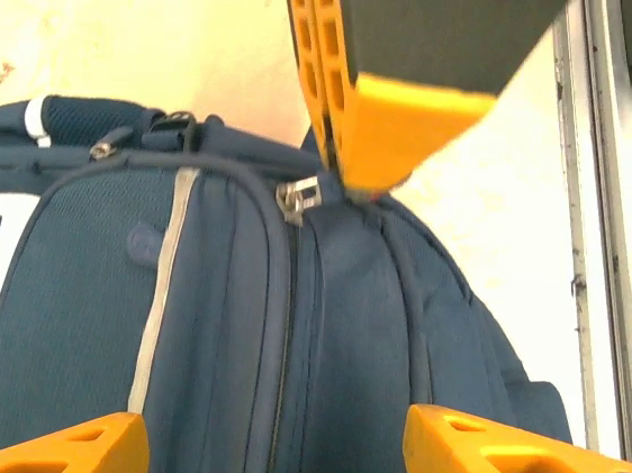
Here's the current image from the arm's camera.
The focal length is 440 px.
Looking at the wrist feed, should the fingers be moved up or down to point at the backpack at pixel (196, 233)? up
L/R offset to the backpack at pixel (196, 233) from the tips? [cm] 2.7 to the left
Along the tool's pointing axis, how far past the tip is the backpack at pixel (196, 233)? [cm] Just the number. 6.9
